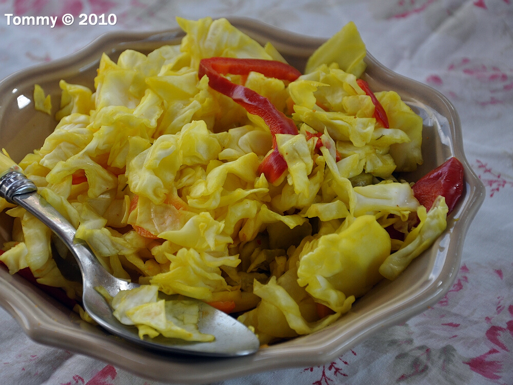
Now determine: the sliced red bell pepper near (254, 99) or the cabbage leaf piece near (158, 314), which is farther from the camera?
(A) the sliced red bell pepper
(B) the cabbage leaf piece
A

Now determine: the spot at pixel (194, 158) or the spot at pixel (48, 98), which is farther from the camera?
(A) the spot at pixel (48, 98)
(B) the spot at pixel (194, 158)
A

How far away from the viewer does the spot at pixel (330, 271) sit?
(A) 25.5 cm
(B) 50.6 cm
A

What's the camera depth reading for the spot at pixel (121, 270)?
(A) 16.1 cm
(B) 9.4 cm
(C) 27.5 cm
(D) 5.5 cm
C

Not the pixel distance, the real one: how far is the sliced red bell pepper near (254, 99) from the cabbage leaf piece near (158, 314)?
(A) 1.1 cm
(B) 4.9 cm
(C) 2.3 cm
(D) 10.5 cm
D

For the log: distance between the spot at pixel (194, 158) and the spot at pixel (48, 98)?
(A) 9.2 cm
(B) 18.7 cm
A

